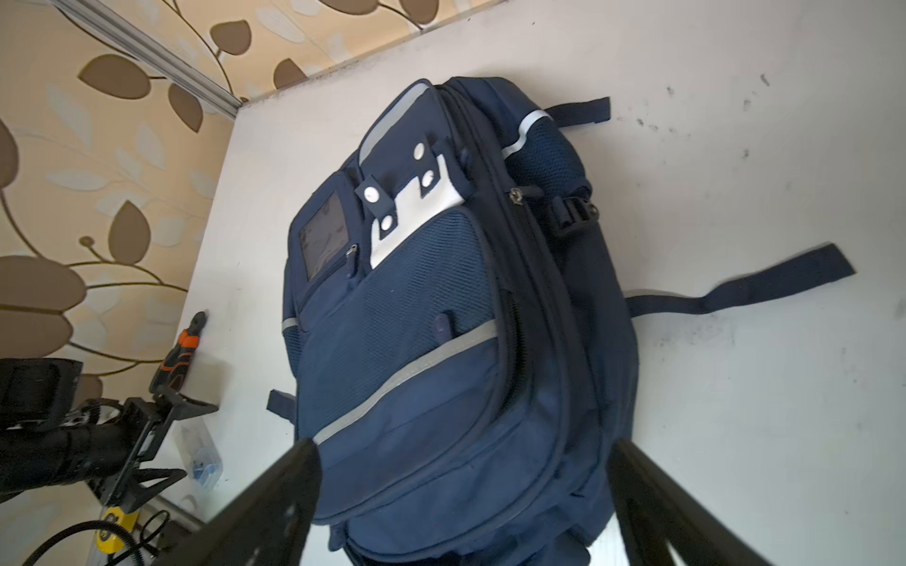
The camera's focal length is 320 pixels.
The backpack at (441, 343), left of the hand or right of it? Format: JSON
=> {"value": "left"}
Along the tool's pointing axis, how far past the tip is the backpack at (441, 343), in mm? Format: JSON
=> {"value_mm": 99}
